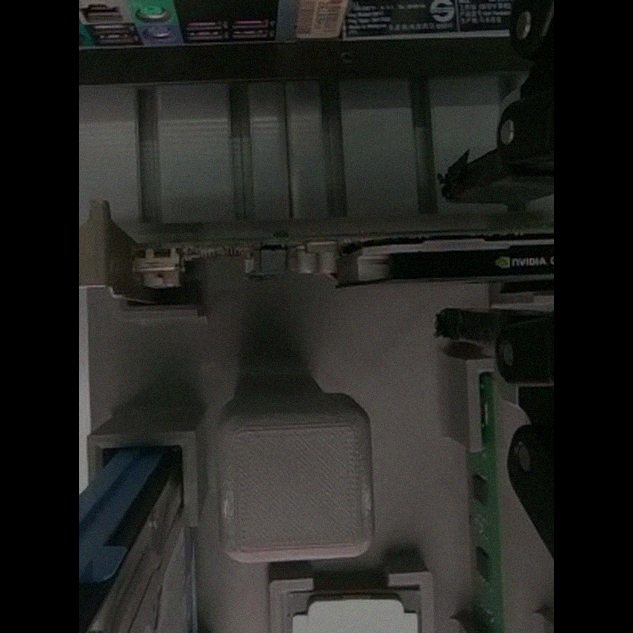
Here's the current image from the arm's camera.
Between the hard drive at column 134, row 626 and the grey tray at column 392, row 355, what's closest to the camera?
hard drive
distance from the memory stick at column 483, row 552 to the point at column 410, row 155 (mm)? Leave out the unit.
166
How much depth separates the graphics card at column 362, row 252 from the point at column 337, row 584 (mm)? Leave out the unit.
68
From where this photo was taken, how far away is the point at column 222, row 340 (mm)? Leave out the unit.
248
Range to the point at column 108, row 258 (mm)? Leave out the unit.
128
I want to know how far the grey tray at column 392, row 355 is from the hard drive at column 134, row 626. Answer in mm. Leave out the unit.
152
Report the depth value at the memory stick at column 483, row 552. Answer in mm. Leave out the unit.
247
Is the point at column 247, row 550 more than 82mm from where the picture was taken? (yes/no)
Yes
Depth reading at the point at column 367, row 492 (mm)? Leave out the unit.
113
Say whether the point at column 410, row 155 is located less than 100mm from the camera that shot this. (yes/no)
No
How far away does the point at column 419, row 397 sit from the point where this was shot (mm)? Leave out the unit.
258
